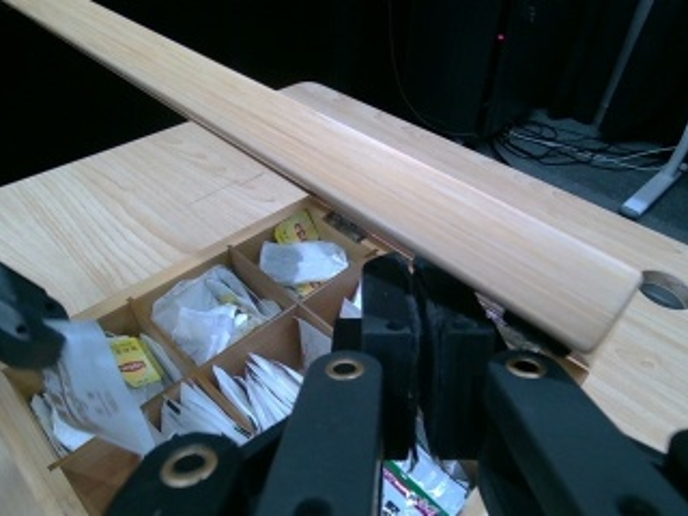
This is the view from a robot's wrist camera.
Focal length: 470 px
[INFO] extra camera distance the point at (261, 177) compared to the tea bag at (95, 392): 34.1 centimeters.
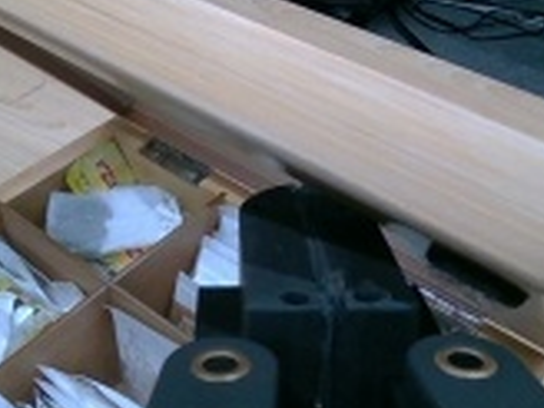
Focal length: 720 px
[INFO] extra camera distance the point at (140, 167) compared to the point at (190, 283): 5.7 centimeters.
